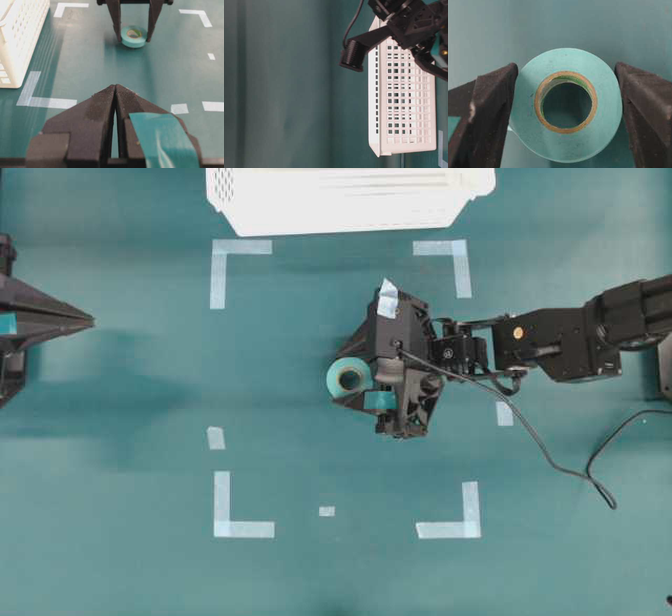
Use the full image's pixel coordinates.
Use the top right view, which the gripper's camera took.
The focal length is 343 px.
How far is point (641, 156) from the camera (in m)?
0.123
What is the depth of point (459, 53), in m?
0.197
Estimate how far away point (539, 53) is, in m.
0.191
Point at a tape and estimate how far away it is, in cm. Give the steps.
Location: (566, 143)
Edge pixels: (558, 162), (577, 49)
Span in the image = sqrt((577 - 558)**2 + (162 - 49)**2) = 115 px
True span ~ 5.3 cm
Distance from the camera = focal length * true span / span in the image = 343 * 5.3 / 115 = 15.8 cm
